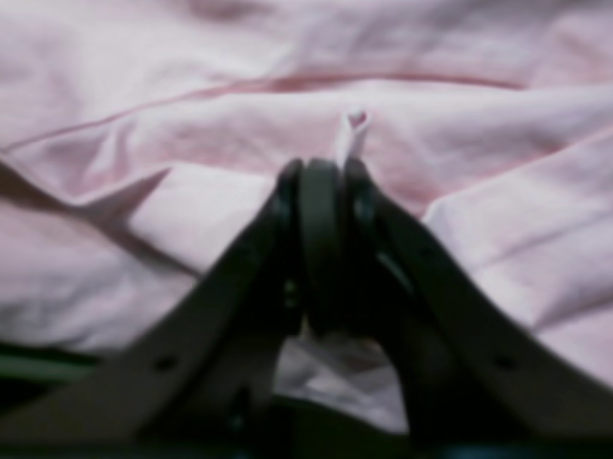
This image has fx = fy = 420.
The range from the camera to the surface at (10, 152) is 16 cm.
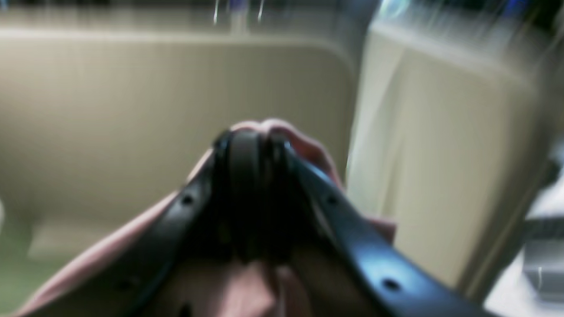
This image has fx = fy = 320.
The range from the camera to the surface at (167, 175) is 61 cm.
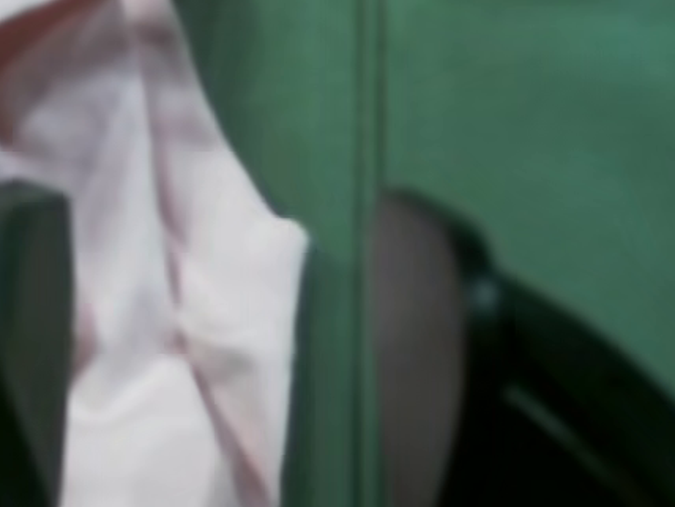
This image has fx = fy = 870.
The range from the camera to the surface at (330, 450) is 19 cm.
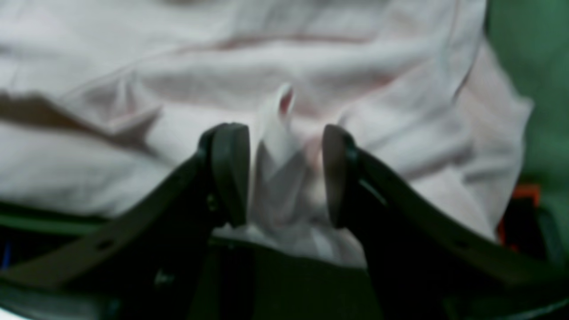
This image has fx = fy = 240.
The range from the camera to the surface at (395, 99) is 13 cm.
